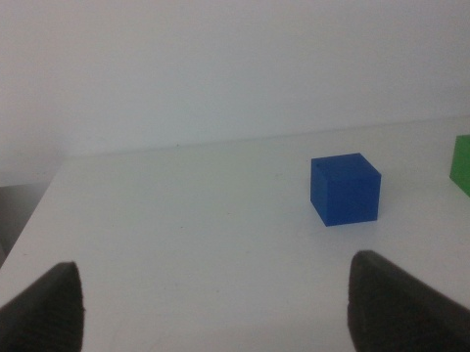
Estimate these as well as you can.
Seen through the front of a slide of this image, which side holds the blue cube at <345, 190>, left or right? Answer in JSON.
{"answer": "right"}
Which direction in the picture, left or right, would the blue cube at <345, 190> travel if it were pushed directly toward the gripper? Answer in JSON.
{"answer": "left"}
